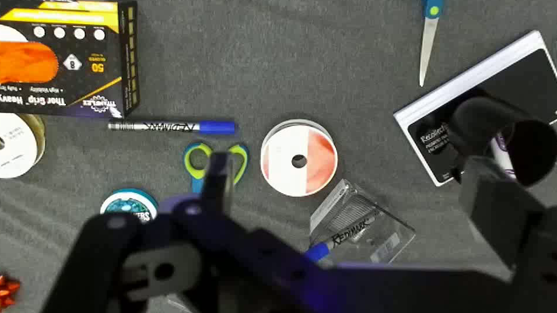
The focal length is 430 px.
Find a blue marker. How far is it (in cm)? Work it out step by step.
Pixel: (205, 127)
Endpoints: (108, 127), (235, 128)
Span in pixels = sqrt((235 - 108)^2 + (128 - 127)^2) = 127 px
Actual span ≈ 16.7 cm
Depth = focal length * actual span / span in pixels = 430 * 16.7 / 127 = 56.5 cm
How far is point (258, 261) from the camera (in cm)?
8.8
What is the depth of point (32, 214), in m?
0.604
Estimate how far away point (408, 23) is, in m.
0.526
